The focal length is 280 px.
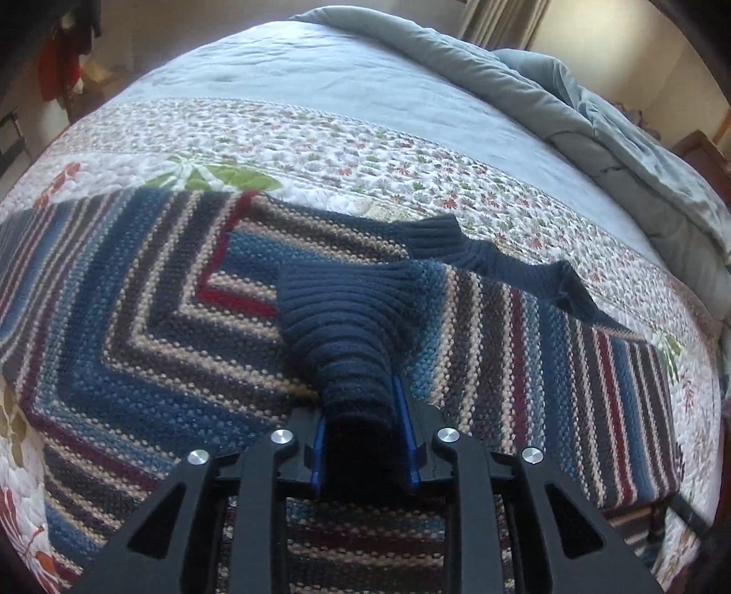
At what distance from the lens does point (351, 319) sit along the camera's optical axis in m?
0.12

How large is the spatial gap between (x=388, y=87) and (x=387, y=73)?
103 mm

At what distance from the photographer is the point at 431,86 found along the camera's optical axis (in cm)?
45.6

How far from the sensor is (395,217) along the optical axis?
0.21m

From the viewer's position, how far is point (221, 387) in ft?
0.37

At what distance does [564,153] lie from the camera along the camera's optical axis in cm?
43.5

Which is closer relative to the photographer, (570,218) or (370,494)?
(370,494)

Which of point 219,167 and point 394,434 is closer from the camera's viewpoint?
point 394,434

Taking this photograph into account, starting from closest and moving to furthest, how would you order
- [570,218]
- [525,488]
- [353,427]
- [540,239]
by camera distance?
[525,488], [353,427], [540,239], [570,218]

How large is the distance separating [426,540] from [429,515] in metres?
0.01

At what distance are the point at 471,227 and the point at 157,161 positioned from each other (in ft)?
1.00

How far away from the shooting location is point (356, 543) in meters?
0.09

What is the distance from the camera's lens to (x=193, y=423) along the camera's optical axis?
0.328ft

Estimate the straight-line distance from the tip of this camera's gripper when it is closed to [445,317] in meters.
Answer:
0.06

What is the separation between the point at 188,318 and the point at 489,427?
16.1cm

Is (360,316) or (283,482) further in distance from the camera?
(360,316)

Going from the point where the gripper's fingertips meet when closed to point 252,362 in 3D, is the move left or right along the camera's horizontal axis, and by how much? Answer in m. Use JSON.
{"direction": "left", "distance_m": 0.052}

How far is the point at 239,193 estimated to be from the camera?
0.542 ft

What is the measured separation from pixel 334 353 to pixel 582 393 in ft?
0.57

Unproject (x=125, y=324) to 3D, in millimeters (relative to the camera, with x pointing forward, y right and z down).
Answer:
(106, -124, 7)

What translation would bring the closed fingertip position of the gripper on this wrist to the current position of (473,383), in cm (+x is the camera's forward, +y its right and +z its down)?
(0.3, 5.6, 0.2)

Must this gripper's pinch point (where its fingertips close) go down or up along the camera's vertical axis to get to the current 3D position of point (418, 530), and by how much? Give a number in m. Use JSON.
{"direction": "down", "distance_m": 0.065}

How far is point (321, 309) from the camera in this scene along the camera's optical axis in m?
0.12

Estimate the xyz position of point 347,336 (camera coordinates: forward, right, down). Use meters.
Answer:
(0.115, -0.007, 0.010)

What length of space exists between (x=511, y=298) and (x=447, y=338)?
2.38 inches

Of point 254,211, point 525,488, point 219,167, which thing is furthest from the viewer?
point 219,167

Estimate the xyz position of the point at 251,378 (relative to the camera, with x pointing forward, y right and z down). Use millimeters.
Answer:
(118, -52, 30)
